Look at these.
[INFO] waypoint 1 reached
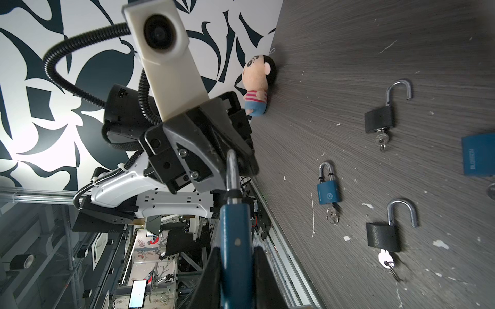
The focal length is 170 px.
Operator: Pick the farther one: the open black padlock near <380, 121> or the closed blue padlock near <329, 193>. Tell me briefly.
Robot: The closed blue padlock is further.
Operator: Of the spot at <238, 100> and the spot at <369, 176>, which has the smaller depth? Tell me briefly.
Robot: The spot at <238, 100> is the nearer one.
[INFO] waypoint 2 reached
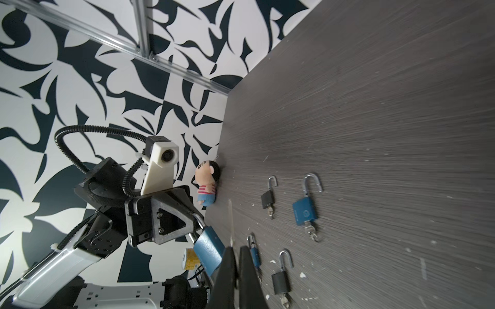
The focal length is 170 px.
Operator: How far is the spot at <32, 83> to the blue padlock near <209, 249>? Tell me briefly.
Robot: 35.6 in or so.
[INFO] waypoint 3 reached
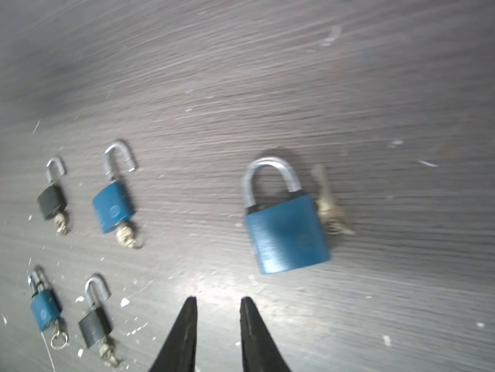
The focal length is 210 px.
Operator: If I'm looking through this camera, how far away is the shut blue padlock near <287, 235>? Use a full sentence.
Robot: The camera is 5.3 in from the shut blue padlock near <287, 235>.
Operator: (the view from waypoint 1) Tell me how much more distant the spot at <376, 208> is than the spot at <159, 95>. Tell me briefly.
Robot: Around 3.5 in, I think.
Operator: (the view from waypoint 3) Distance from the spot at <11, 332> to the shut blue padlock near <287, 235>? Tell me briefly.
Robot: Around 17.9 in.
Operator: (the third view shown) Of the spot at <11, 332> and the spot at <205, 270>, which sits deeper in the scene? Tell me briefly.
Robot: The spot at <11, 332> lies farther out.
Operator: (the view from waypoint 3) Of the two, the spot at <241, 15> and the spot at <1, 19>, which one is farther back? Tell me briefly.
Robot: Probably the spot at <1, 19>.
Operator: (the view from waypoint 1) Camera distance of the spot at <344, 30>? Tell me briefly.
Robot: It's 12.6 in away.
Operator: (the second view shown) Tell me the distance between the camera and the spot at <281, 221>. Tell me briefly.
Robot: It's about 13.6 in away.
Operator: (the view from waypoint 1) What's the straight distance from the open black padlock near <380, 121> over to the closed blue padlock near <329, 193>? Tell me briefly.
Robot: About 4.9 in apart.
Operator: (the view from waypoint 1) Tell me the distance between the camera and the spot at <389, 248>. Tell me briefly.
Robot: Estimated at 8.2 in.
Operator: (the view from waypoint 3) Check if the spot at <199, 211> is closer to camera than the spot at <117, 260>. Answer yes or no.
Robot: yes
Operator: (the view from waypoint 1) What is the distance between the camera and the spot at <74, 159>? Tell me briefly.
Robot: Maybe 25.8 in.
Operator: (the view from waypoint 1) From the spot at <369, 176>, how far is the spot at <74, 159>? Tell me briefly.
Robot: Around 35.5 in, point to point.
